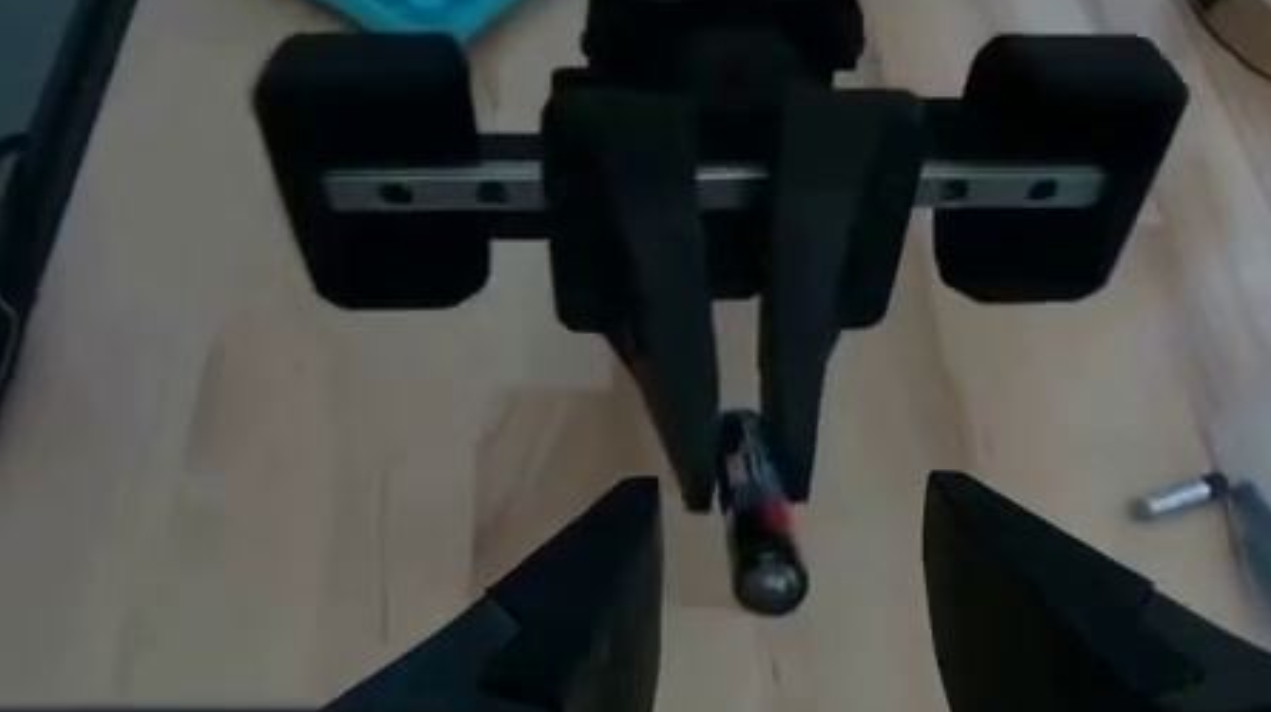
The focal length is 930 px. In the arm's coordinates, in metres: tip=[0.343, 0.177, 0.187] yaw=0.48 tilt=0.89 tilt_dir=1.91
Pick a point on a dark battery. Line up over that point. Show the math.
Dark battery: pixel (756, 531)
Spot straight below the gripper: (762, 532)
Offset right in the image: about 0.000 m
Offset up in the image: about 0.000 m
Image right, in the arm's axes = (cos(yaw), sin(yaw)) = (cos(0.48), sin(0.48)) = (0.887, 0.462)
Image up, in the arm's axes = (-sin(yaw), cos(yaw)) = (-0.462, 0.887)
Move = offset right * image right + offset up * image up = 0.000 * (0.887, 0.462) + 0.000 * (-0.462, 0.887) = (0.000, 0.000) m
Goal = tip + move = (0.343, 0.177) + (0.000, 0.000) = (0.343, 0.177) m
Length of the move = sqrt(0.000^2 + 0.000^2) = 0.000 m
Lined up before moving (within 0.02 m)? 0.000 < 0.02, so yes
